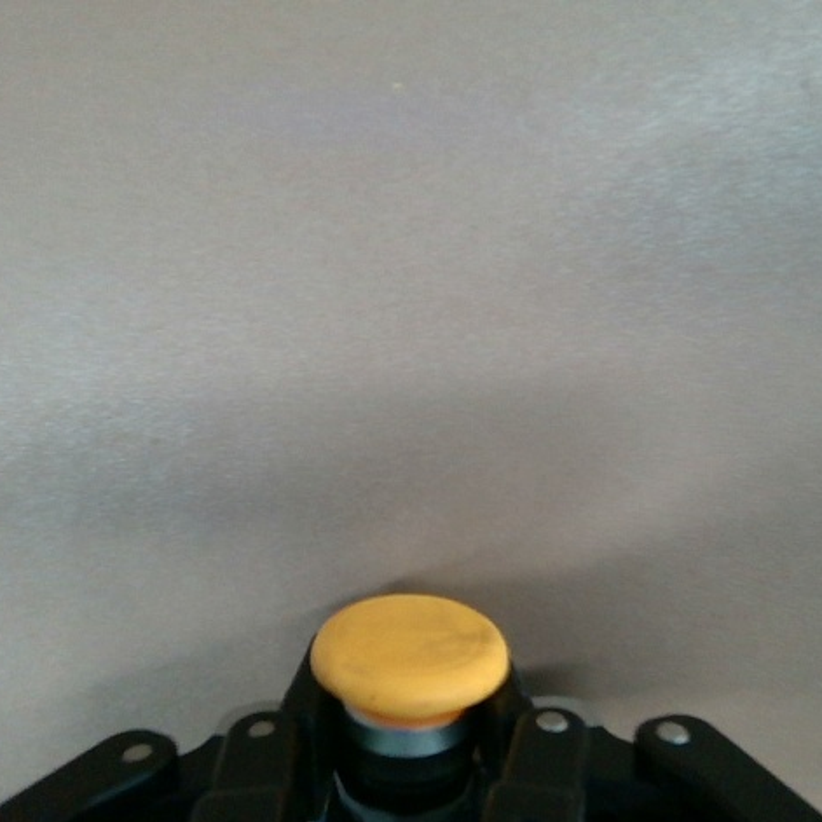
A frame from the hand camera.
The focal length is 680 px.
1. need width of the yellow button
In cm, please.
Best guess: 3.7 cm.
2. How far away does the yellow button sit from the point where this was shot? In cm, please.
The yellow button sits about 12.4 cm away.
